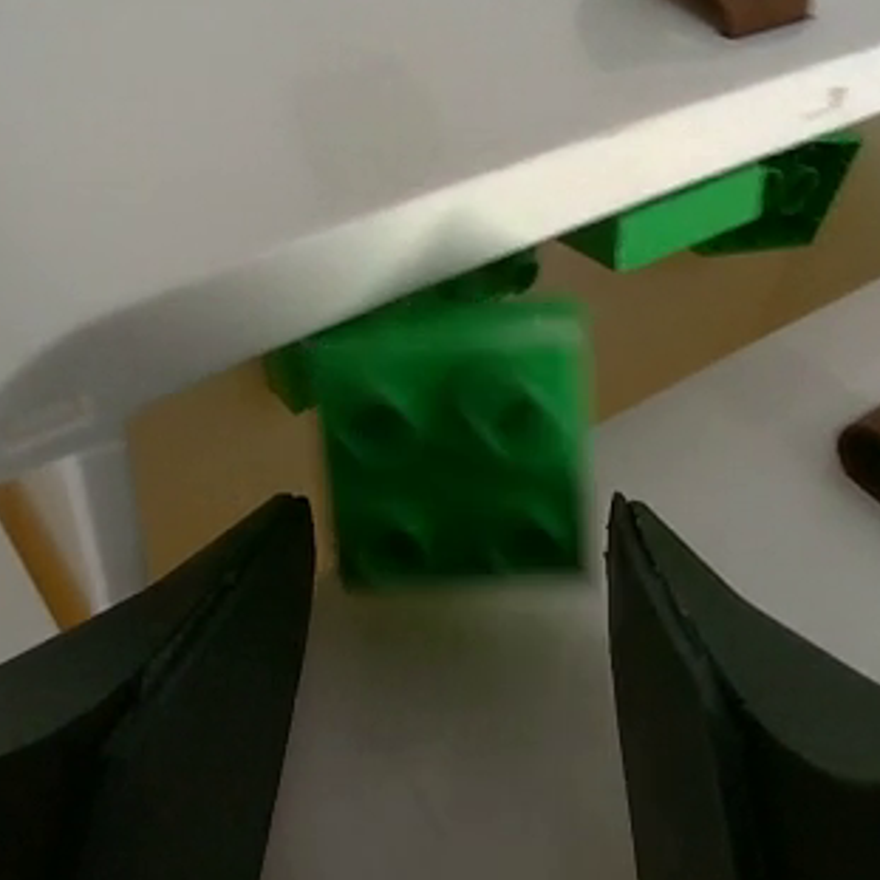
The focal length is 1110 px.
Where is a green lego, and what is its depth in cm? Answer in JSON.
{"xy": [456, 442], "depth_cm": 13.9}
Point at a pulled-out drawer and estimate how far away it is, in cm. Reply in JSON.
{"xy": [304, 94], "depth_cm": 14.5}
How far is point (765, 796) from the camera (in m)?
0.063
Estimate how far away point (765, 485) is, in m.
0.178
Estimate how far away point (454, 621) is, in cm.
15.7
